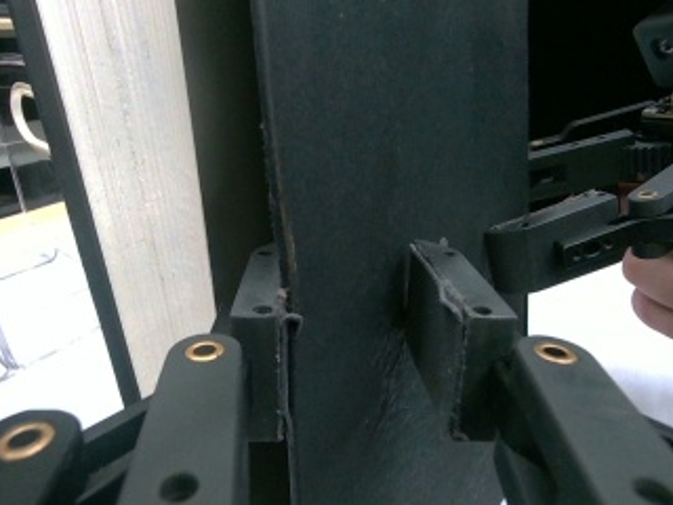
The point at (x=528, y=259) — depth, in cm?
14.4 centimetres
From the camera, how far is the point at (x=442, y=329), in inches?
3.3 inches
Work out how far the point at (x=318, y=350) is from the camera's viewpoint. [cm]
9.1 centimetres
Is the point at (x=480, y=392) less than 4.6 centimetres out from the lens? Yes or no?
no
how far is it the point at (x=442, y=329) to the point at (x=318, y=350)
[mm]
24 millimetres
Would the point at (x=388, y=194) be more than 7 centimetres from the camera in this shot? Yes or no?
yes
